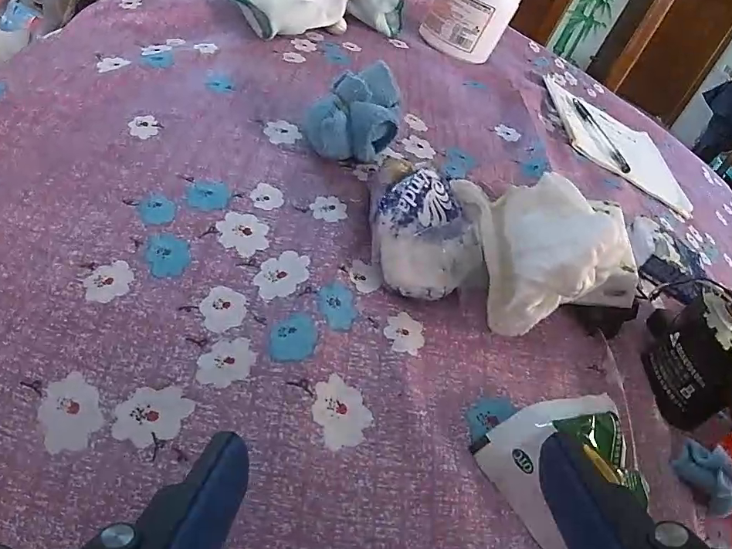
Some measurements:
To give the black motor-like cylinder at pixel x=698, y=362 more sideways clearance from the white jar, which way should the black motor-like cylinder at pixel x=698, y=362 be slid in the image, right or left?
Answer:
right
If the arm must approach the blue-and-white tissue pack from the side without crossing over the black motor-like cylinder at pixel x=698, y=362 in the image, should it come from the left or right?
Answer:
left
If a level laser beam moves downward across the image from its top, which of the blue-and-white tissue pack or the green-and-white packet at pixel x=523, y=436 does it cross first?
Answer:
the blue-and-white tissue pack
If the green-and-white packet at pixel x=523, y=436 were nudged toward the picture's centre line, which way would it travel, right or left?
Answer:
left
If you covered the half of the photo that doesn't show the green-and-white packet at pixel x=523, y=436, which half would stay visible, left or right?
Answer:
right
